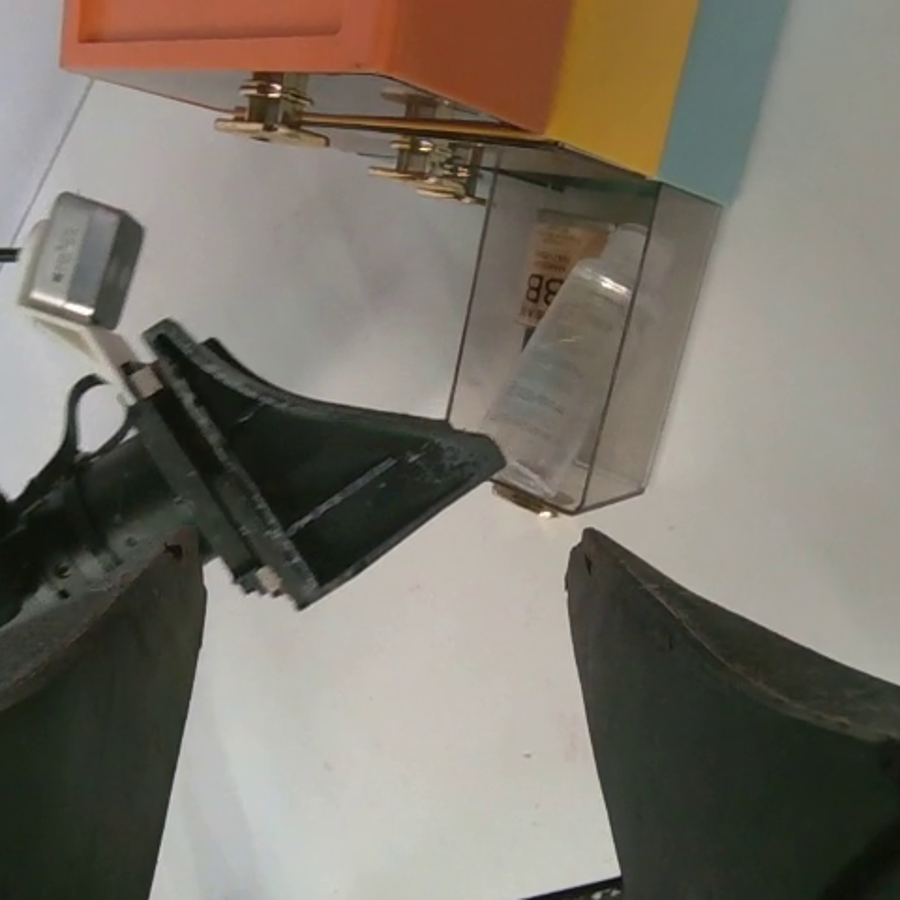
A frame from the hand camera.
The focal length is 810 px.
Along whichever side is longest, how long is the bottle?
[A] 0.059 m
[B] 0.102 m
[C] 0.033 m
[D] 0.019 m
B
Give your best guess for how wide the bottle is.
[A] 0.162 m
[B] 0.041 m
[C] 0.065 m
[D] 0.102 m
B
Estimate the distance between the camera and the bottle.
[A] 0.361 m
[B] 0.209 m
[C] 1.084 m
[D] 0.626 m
A
